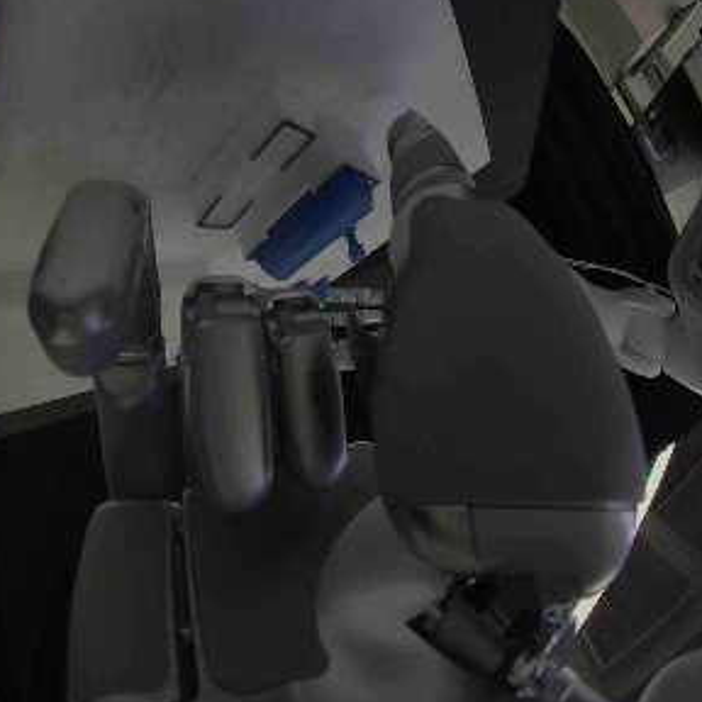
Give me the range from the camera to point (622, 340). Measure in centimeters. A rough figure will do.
About 46 cm.
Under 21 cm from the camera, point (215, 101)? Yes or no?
Yes.
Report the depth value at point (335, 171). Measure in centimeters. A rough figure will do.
About 13 cm.
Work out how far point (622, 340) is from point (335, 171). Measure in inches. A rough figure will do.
About 23 in.
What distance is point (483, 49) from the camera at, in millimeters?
About 132 mm.
